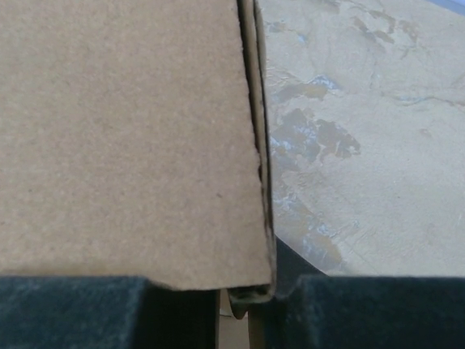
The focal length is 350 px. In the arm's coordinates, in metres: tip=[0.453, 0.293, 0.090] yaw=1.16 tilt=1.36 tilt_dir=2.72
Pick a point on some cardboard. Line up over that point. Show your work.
Cardboard: pixel (134, 208)
Going straight down, the gripper lands at: (229, 257)
Gap right in the image ≈ -0.020 m
Gap up in the image ≈ -0.033 m (as if seen from straight overhead; perspective puts the point's pixel above the landing spot)
Image right, in the arm's axes = (cos(yaw), sin(yaw)) = (cos(1.16), sin(1.16)) = (0.399, 0.917)
Image up, in the arm's axes = (-sin(yaw), cos(yaw)) = (-0.917, 0.399)
Move = gap right · image right + gap up · image up = -0.020 · (0.399, 0.917) + (-0.033) · (-0.917, 0.399) = (0.022, -0.032) m
Goal = tip + move = (0.453, 0.293) + (0.022, -0.032) = (0.475, 0.261) m
Distance to move = √(0.022² + (-0.032)²) = 0.039 m
Already lined up (within 0.02 m)? 0.039 ≥ 0.02, so no
